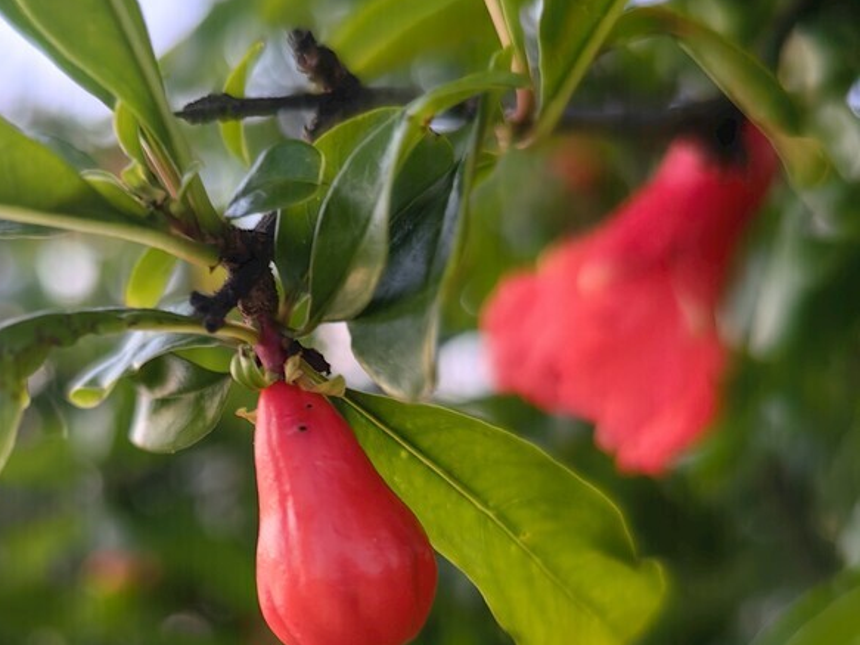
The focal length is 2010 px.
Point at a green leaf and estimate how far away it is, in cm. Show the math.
Pixel: (518, 536)
Edges: (348, 393), (629, 641)
Apparent size = √((629 - 348)² + (641 - 393)²) = 375 px
Physical size ≈ 4.3 cm
Distance = focal length × physical size / apparent size = 2010 × 4.3 / 375 = 23.0 cm
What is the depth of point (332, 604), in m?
0.208
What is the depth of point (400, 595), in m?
0.209
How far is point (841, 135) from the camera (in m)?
0.308
